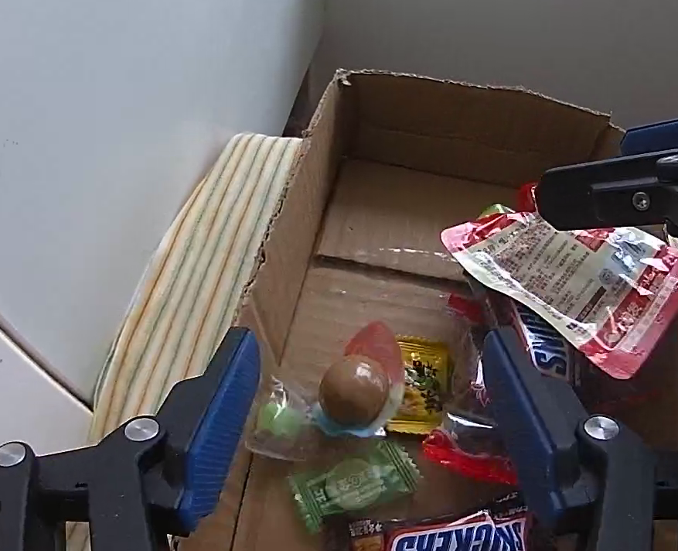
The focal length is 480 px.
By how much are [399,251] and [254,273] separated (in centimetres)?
9.7

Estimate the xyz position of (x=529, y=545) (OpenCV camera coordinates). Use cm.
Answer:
(6.6, 10.2, 14.5)

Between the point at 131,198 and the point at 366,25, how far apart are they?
54.0 cm

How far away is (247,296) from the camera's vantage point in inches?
6.13

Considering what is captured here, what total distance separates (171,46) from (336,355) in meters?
0.17

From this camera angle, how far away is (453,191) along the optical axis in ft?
0.87

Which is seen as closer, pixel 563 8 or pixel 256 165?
pixel 256 165

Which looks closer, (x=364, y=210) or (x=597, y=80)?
(x=364, y=210)

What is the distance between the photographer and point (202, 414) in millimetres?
85

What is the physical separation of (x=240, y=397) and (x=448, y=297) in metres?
0.14

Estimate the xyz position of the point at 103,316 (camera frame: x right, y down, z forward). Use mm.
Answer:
(-102, 20, 189)

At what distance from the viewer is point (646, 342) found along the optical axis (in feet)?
0.47

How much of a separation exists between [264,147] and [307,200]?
0.340ft

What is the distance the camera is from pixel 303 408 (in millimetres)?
191

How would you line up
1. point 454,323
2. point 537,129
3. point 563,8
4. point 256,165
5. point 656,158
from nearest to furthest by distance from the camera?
point 656,158
point 454,323
point 537,129
point 256,165
point 563,8

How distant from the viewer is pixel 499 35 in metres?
0.59

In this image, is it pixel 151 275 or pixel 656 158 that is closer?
pixel 656 158

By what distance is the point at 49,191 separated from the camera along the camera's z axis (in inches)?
5.46

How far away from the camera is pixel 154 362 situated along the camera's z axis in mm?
200

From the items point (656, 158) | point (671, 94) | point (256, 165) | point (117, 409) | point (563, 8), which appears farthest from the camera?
point (671, 94)

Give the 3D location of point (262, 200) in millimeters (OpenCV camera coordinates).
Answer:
(-44, -42, 267)

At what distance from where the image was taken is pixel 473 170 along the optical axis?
0.875 feet
